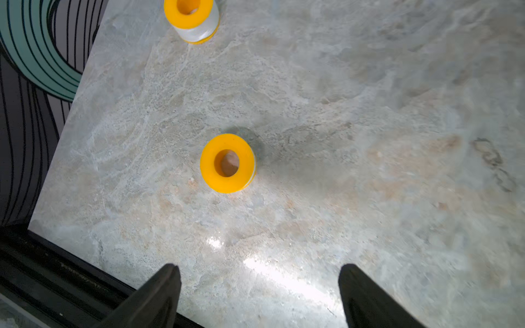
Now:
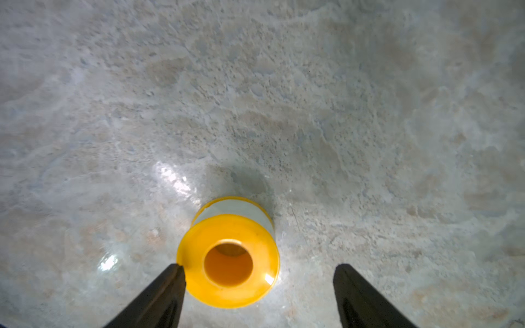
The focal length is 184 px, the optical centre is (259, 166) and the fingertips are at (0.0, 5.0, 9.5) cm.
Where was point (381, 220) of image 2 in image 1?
[310, 115]
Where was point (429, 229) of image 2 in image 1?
[344, 106]
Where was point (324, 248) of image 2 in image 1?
[287, 147]
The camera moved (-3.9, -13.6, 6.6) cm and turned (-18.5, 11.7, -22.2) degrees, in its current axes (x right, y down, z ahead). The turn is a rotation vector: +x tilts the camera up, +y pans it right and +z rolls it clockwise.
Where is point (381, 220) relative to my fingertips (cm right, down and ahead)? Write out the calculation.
Same point in image 1: (310, 115)
Lens distortion: small
Without the rotation = (310, 115) rotated by (18.5, -11.7, 22.2) degrees = (305, 67)
Shift in y = 67 - 220 = -153 px
Pixels from centre = 67 - 166 = -99 px
Depth = (focal length * move down - pixels from centre * move ahead) / shift = (184 * (-13.6) - (-99) * 6.6) / (-153) = (-2502.4 - (-653.4)) / (-153) = -1849 / (-153) = 12.1 cm
Right of the camera ≈ 8.1 cm
Down from the camera ≈ 3.4 cm
Offset = (right, down, depth) - fingertips = (8.1, 3.4, 12.1) - (0.0, 5.0, 9.5) = (8.1, -1.6, 2.6) cm
Between the fingers? no
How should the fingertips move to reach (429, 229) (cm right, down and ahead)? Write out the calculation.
Same point in image 1: (344, 106)
Lens distortion: small
Without the rotation = (344, 106) rotated by (18.5, -11.7, 22.2) degrees = (339, 75)
Shift in y = 75 - 229 = -154 px
Pixels from centre = 75 - 166 = -91 px
Depth = (focal length * move down - pixels from centre * move ahead) / shift = (184 * (-13.6) - (-91) * 6.6) / (-154) = (-2502.4 - (-600.6)) / (-154) = -1901.8 / (-154) = 12.3 cm
Right of the camera ≈ 11.4 cm
Down from the camera ≈ 4.0 cm
Offset = (right, down, depth) - fingertips = (11.4, 4.0, 12.3) - (0.0, 5.0, 9.5) = (11.4, -1.0, 2.8) cm
Between the fingers? no
